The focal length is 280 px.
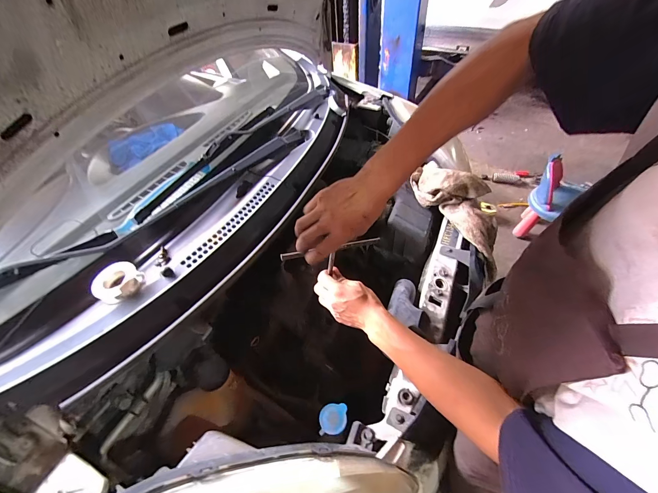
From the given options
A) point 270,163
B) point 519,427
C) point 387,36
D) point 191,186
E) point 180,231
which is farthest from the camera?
point 387,36

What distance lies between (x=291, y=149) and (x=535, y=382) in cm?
65.8

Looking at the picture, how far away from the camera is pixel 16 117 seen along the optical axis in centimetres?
32.0

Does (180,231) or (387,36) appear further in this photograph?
(387,36)

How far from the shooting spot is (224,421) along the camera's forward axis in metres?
0.541

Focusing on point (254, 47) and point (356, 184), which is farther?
point (254, 47)

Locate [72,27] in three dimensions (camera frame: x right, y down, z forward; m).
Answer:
(-0.302, -0.259, 0.334)

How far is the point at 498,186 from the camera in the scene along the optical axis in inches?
84.12

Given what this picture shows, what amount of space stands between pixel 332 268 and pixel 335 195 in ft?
0.564

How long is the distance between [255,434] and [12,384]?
375 mm

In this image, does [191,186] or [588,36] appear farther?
[191,186]

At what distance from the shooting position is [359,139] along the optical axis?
3.177 feet

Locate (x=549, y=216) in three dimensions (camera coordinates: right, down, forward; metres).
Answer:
(1.188, -0.162, 1.532)

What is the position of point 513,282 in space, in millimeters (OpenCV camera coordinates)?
(211, 41, 326)

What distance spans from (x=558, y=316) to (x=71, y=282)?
26.41 inches

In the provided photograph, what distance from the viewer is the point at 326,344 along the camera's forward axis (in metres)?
0.660

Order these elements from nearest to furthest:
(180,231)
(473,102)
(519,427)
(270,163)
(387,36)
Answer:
(519,427)
(473,102)
(180,231)
(270,163)
(387,36)

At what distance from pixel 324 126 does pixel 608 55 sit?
2.044 ft

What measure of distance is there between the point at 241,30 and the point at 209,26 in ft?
0.375

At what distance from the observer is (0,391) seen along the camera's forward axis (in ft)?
1.234

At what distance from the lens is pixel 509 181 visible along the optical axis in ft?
7.093

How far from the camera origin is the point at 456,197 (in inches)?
29.53

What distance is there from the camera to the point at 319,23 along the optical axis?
2.690ft
